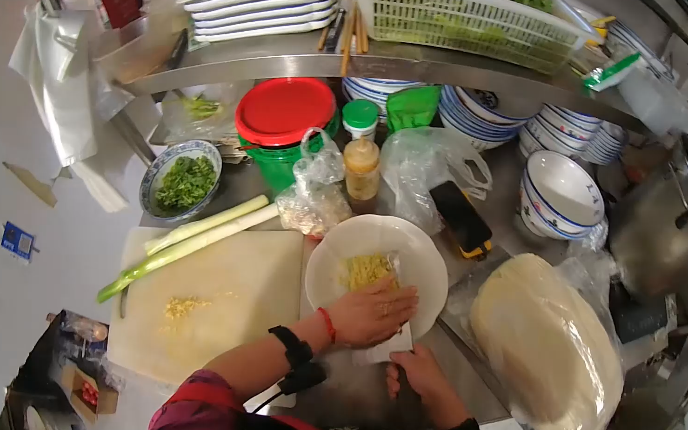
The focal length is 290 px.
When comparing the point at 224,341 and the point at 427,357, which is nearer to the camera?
the point at 427,357

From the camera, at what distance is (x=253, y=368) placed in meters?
0.313

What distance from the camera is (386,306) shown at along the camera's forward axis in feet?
1.273

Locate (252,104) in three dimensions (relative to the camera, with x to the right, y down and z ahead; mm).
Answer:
(-171, -205, 488)

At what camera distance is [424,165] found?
53.5cm

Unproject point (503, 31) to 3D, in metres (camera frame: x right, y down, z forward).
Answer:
(0.216, -0.253, 0.287)

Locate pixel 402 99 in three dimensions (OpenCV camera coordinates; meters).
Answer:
(0.110, -0.219, 0.507)

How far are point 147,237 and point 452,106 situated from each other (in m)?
0.712

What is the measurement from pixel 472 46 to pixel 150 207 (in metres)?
0.670

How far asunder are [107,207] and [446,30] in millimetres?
695

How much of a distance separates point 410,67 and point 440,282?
342 millimetres

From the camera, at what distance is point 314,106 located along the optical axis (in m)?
0.480

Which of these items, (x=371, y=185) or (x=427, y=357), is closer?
(x=427, y=357)

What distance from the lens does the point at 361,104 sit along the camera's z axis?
21.11 inches

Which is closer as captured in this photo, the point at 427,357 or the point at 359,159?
the point at 427,357

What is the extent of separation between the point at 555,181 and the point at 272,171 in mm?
601

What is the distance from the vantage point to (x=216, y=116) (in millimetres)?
559

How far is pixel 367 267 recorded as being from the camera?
45.2 centimetres

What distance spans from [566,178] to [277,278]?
2.098 feet

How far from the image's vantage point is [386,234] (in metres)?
0.506

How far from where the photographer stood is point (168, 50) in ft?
1.160
